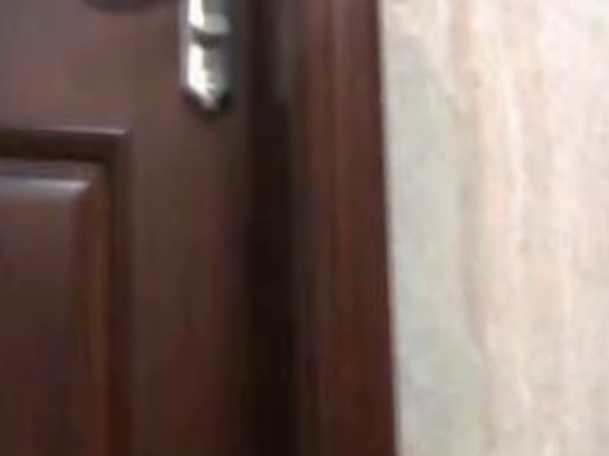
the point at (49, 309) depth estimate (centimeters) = 61.2
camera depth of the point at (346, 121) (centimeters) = 59.5
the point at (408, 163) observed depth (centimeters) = 62.2
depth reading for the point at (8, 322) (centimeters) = 60.1
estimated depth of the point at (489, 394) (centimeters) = 61.2
